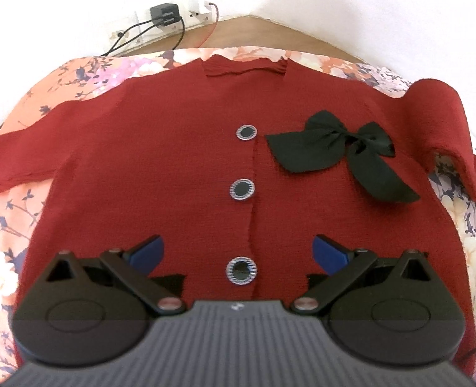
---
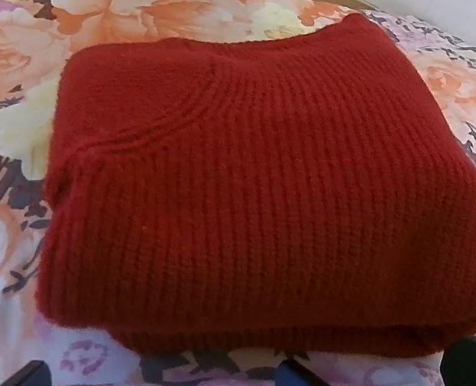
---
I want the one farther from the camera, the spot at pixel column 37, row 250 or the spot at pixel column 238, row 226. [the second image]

The spot at pixel column 37, row 250, it's more distant.

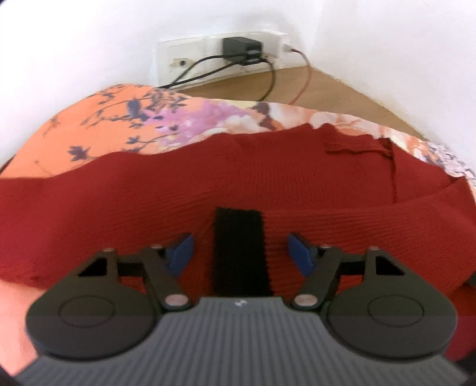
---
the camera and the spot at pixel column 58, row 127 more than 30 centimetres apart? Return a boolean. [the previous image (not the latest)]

false

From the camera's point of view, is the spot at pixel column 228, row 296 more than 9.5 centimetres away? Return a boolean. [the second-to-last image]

true

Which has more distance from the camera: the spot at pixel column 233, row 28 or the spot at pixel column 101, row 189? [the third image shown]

The spot at pixel column 233, row 28, I'd say.

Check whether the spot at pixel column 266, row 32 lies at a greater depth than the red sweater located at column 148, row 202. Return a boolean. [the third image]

true

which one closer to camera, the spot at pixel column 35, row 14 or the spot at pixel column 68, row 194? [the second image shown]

Closer: the spot at pixel column 68, row 194

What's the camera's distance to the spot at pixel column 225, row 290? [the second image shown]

I'd say 15.7 centimetres.

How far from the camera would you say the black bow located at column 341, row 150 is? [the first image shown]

23.5 centimetres.

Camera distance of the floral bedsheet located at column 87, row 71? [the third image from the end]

Maybe 31.9 centimetres.

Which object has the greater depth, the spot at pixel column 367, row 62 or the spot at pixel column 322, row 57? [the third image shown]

The spot at pixel column 322, row 57 is further away.

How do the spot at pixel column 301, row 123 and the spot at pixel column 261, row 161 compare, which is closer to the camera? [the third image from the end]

The spot at pixel column 261, row 161, it seems.

